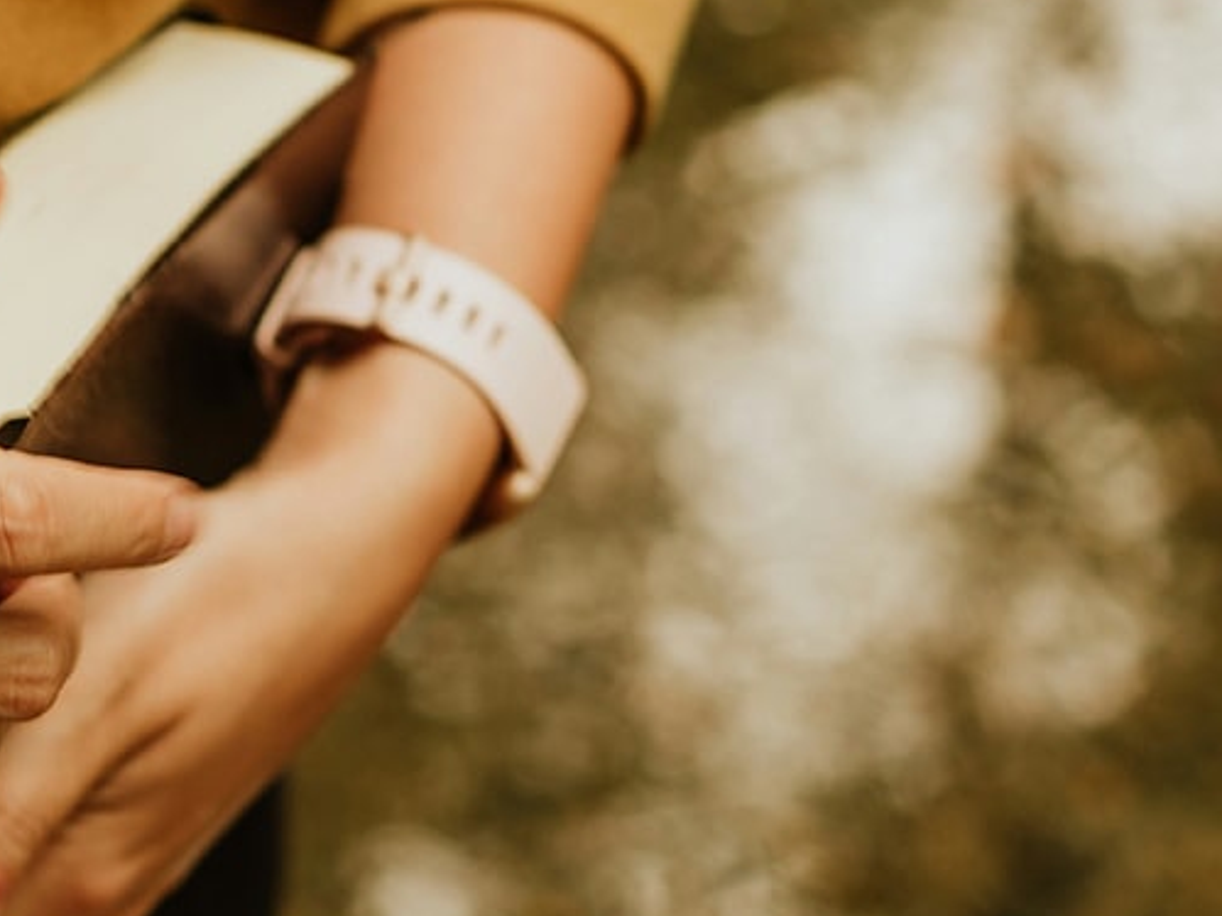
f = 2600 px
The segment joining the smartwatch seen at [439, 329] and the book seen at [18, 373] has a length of 3.9 inches.
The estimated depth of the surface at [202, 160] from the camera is 16.7 inches.
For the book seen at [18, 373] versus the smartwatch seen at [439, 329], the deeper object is the smartwatch.
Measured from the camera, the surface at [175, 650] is 16.8 inches away.
